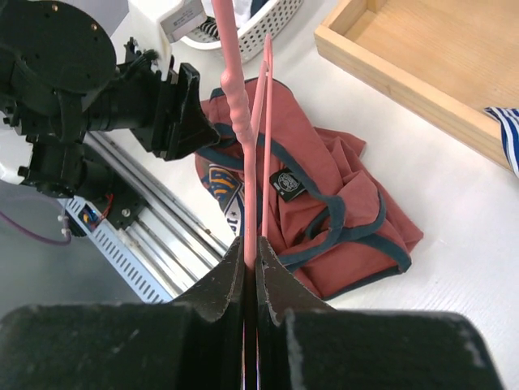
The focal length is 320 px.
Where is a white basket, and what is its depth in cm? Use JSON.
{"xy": [276, 12], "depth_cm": 46.3}
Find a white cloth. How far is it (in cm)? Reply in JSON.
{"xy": [244, 12], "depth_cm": 46.8}
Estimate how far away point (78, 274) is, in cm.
54.6
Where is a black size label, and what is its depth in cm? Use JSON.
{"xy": [285, 183], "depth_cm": 37.6}
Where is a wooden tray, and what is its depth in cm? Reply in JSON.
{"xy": [442, 57], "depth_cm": 42.2}
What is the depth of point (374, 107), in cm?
44.3
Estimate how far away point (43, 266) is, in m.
0.575
